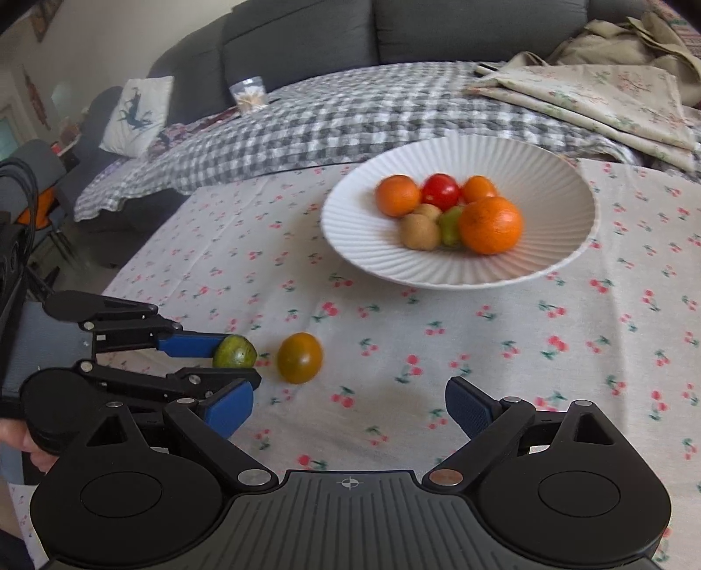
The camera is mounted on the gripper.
Question: If the image is rotated 180 degrees, which side of the yellow-orange tomato at <300, 355> does the red tomato at <441, 190> end up on: right or left?
Answer: left

Question: Claim one: the red tomato at <441, 190> sits left of the yellow-orange tomato at <300, 355>. Claim two: the red tomato at <441, 190> sits right of the yellow-orange tomato at <300, 355>. Which claim is true, the second claim or the first claim?
Answer: the second claim

Question: If the items were listed from top to bottom as they appear in the image, would the large orange at <490, 224> come before the yellow-orange tomato at <300, 355>?
Answer: yes

Question: Does dragging the white ribbed plate at <556, 201> rightward take it away from the middle of the image?
Answer: yes

